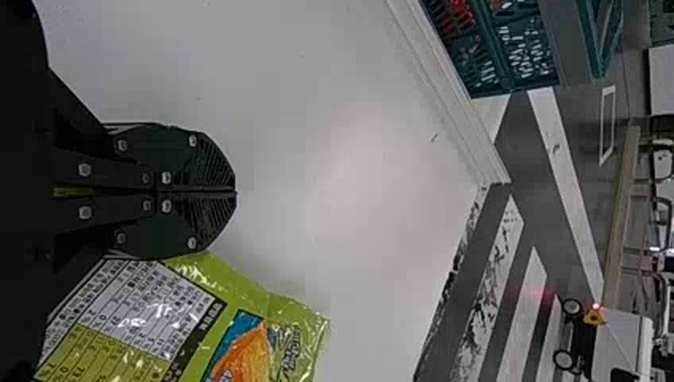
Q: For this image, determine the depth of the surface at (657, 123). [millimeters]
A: About 7479mm.
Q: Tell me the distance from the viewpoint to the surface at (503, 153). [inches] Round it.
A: About 97in.
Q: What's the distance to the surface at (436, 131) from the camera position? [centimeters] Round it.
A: About 43cm.
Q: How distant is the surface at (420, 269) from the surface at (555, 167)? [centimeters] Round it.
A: About 356cm.
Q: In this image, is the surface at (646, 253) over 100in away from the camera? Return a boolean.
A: True
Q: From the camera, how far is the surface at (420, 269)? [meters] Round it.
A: About 0.42m.
